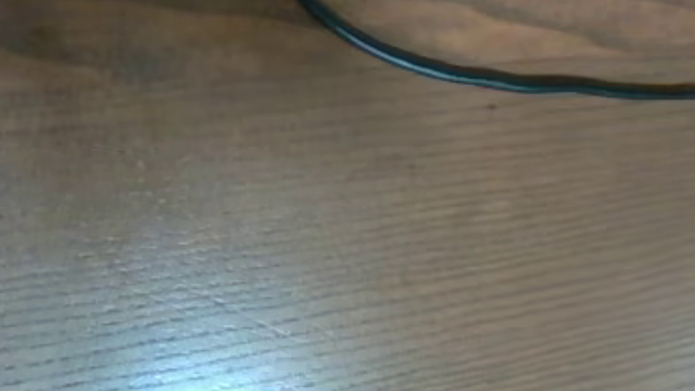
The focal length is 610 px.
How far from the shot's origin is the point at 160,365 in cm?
19.3

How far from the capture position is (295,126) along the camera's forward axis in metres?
0.203

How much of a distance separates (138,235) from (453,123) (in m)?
0.114

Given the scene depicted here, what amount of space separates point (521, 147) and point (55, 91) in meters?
0.158

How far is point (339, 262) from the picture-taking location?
21.0 cm

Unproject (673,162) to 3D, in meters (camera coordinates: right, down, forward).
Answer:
(0.138, -0.014, 0.255)

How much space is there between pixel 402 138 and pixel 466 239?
0.148ft

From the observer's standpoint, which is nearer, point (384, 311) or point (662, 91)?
point (384, 311)

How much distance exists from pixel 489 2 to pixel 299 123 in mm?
83

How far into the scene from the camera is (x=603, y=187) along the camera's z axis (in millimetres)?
244

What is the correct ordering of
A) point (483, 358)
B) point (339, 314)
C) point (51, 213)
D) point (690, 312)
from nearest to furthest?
point (51, 213), point (339, 314), point (483, 358), point (690, 312)

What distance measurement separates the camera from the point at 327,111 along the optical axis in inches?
8.11

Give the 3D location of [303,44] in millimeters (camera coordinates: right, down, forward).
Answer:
(-14, -48, 202)

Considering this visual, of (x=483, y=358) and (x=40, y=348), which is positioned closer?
(x=40, y=348)

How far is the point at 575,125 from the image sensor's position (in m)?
0.238

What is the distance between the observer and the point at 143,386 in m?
0.191

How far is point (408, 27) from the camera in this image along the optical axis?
21.3 cm

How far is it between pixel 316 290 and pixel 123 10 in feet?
0.344

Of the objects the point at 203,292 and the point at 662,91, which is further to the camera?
the point at 662,91

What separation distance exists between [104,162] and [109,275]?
0.112 ft

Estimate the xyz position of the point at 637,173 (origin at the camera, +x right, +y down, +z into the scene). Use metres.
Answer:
(0.120, -0.009, 0.249)

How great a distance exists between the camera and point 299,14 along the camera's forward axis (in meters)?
0.201

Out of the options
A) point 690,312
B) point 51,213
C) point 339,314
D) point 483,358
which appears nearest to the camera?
point 51,213
